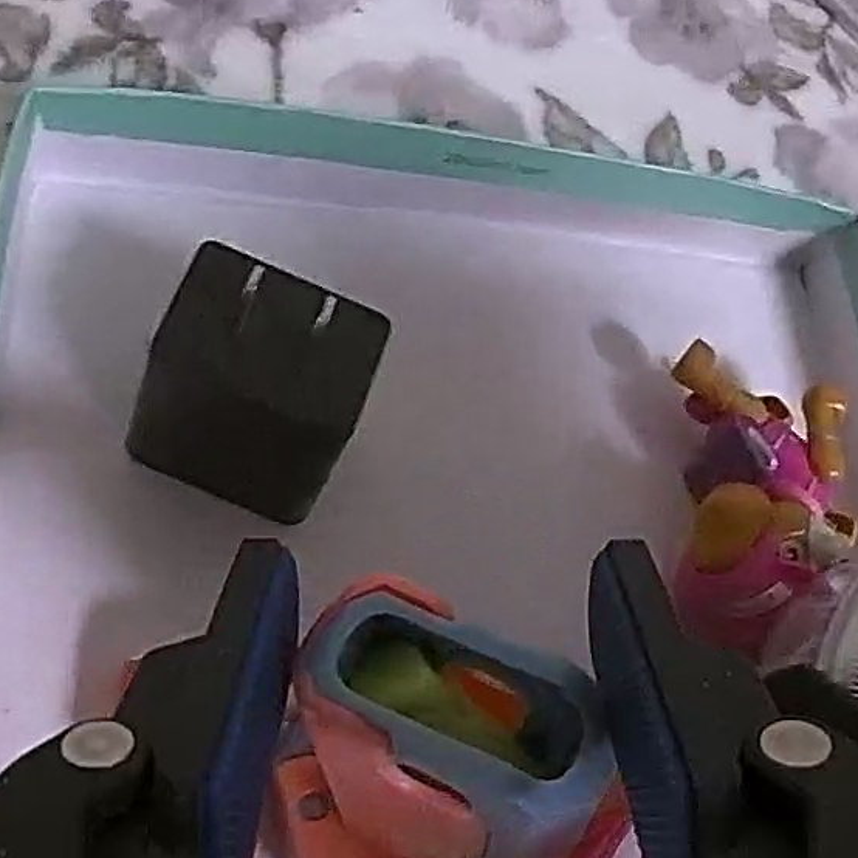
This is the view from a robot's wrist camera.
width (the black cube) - 1.5 inches
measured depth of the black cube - 6.3 inches
